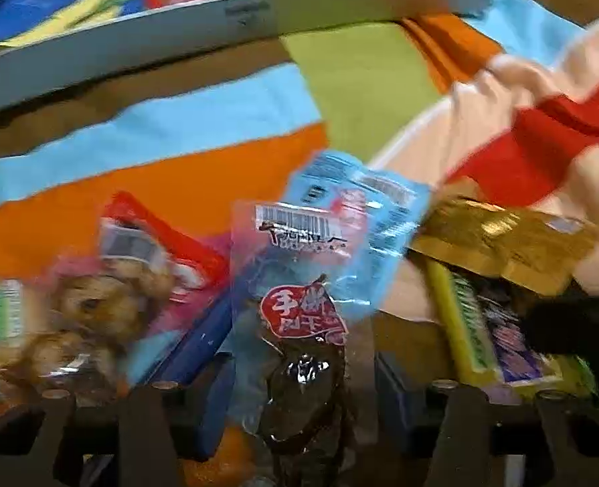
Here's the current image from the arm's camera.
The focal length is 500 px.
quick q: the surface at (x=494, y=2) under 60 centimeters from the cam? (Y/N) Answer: Y
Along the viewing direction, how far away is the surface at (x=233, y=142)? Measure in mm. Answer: 239 millimeters
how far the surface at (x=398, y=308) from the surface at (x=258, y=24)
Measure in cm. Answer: 16.9 centimeters
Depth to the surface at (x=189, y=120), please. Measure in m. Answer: 0.241 meters
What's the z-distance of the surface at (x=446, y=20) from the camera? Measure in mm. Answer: 298 millimeters
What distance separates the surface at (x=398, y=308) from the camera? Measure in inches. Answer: 8.0 inches
